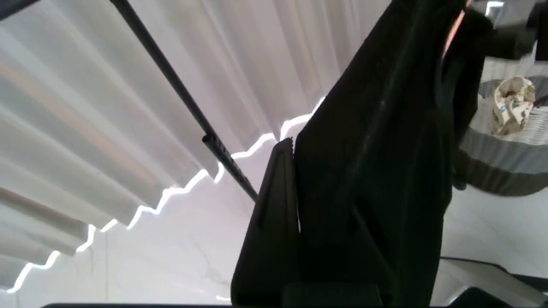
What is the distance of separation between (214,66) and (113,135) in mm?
528

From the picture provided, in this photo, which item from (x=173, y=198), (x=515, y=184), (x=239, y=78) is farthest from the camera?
(x=173, y=198)

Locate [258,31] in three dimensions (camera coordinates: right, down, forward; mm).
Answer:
(-59, -520, 1175)

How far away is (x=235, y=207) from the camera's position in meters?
1.404

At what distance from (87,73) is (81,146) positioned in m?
0.340

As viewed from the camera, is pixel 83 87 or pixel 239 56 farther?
pixel 239 56

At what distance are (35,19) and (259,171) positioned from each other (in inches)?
41.07

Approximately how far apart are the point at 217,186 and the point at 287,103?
1.931 ft

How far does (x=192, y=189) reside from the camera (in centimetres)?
153.9

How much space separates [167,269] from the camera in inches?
51.90

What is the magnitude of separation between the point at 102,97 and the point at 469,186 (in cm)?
150.9

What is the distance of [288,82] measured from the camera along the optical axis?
142.3 centimetres

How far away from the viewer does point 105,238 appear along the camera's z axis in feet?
4.980

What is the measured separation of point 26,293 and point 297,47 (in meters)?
1.885

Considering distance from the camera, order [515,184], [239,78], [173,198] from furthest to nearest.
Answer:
[173,198] → [239,78] → [515,184]

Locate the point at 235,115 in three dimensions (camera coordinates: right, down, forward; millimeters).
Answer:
(-188, -200, 1419)

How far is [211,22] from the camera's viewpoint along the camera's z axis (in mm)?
1075

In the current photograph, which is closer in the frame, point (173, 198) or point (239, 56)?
point (239, 56)

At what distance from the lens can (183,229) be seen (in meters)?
1.414

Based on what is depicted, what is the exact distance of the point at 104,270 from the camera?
140.8 cm

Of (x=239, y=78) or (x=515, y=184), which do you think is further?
(x=239, y=78)

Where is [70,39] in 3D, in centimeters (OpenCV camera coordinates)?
(-65.9, -37.5, 90.3)

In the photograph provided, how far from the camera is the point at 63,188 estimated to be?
1.236 meters
